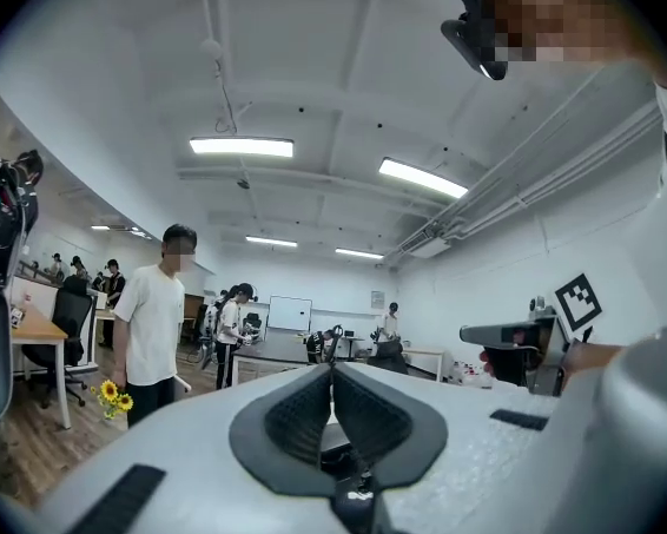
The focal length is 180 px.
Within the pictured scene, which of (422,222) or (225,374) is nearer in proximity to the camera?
(225,374)

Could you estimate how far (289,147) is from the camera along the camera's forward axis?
1670 millimetres

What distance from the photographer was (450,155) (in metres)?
2.284

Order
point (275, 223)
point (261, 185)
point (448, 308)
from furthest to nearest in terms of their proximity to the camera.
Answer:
point (275, 223), point (448, 308), point (261, 185)

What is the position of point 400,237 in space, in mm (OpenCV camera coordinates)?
(1785, -799, 4617)

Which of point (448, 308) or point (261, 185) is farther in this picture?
point (448, 308)

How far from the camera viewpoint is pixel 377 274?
576.6 centimetres

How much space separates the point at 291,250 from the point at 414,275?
12.268 ft

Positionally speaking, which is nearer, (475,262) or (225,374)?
(225,374)

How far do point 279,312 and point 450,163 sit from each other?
5172 mm

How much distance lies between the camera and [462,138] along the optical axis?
76.49 inches

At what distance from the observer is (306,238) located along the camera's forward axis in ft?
16.042

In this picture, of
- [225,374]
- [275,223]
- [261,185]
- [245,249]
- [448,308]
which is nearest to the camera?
[225,374]

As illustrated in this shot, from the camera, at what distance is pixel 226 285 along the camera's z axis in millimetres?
4740

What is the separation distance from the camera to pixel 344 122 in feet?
6.660

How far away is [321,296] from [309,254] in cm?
133.0

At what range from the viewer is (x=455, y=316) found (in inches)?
128.64

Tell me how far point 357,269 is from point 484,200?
3863 mm

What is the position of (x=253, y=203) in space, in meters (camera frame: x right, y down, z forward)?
(-1.705, -1.390, 3.548)

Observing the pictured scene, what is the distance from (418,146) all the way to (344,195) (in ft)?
4.767

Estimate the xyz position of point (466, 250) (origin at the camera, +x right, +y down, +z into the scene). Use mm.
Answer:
(2799, -371, 3290)

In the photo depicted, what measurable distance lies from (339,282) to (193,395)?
4489 mm

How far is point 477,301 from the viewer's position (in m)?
2.814
